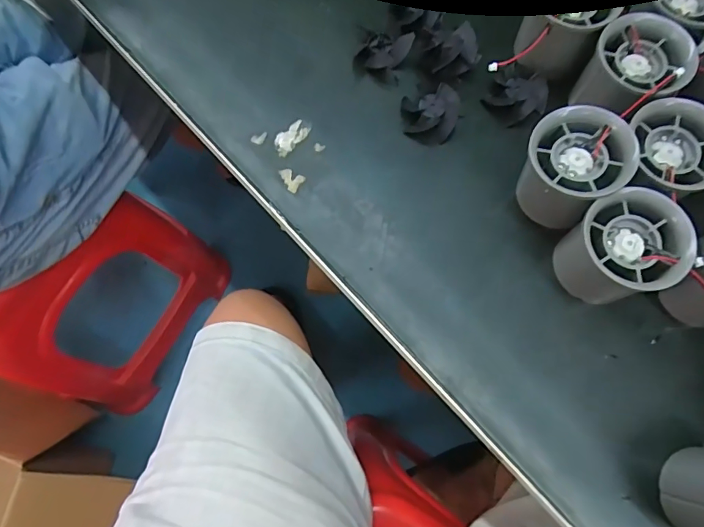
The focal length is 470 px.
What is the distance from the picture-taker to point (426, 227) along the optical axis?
1.005 feet

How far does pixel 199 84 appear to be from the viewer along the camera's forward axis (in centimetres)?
34.0

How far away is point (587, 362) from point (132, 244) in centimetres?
67.5

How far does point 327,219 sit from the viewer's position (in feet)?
1.009

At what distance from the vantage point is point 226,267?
3.497ft

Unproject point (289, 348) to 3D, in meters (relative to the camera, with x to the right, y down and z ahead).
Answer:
(-0.066, 0.089, 0.496)

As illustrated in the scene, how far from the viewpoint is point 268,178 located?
0.316m

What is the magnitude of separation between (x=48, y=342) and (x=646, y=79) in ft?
2.450

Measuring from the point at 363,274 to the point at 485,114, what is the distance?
0.142 metres

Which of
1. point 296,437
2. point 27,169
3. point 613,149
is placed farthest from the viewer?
point 27,169

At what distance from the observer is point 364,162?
0.320 meters

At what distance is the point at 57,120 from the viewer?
20.07 inches

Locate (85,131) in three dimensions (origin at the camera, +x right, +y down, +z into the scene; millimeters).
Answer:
(-302, -150, 536)

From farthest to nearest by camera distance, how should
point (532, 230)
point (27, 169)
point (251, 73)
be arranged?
point (27, 169) → point (251, 73) → point (532, 230)

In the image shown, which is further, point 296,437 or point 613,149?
point 296,437

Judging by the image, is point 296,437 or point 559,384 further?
point 296,437

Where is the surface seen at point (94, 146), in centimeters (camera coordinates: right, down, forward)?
(-30.2, -13.8, 55.4)

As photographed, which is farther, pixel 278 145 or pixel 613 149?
pixel 278 145

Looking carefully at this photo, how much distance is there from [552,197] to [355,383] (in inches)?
31.13

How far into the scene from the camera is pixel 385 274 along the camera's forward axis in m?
0.297

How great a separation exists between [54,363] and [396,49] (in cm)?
69.9

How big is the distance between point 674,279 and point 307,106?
9.77 inches

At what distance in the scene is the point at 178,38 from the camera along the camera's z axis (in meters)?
0.354
